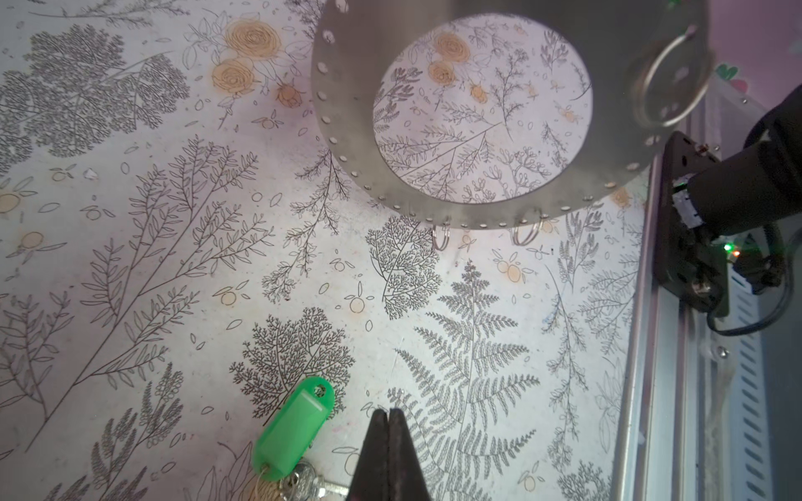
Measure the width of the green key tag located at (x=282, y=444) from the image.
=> 0.8 inches
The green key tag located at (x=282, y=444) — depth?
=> 5.4 inches
